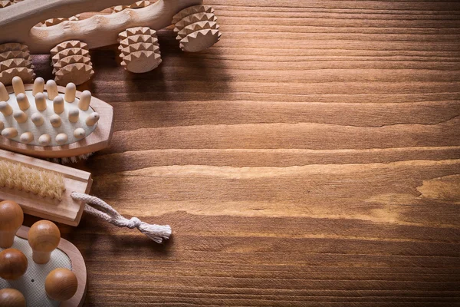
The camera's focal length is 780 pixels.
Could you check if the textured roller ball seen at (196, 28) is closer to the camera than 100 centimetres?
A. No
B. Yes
B
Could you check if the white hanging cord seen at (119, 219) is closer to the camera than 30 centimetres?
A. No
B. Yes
A
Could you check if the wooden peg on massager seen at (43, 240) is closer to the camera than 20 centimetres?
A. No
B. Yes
A
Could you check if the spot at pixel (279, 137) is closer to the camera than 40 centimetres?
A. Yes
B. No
B
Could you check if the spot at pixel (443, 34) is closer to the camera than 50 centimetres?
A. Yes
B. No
B
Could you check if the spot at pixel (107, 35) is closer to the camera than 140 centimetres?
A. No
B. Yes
B
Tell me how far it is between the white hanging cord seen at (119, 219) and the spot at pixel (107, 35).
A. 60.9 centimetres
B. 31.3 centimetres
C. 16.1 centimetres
C
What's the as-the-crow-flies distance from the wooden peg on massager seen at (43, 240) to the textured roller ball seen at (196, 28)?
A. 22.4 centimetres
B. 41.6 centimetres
A
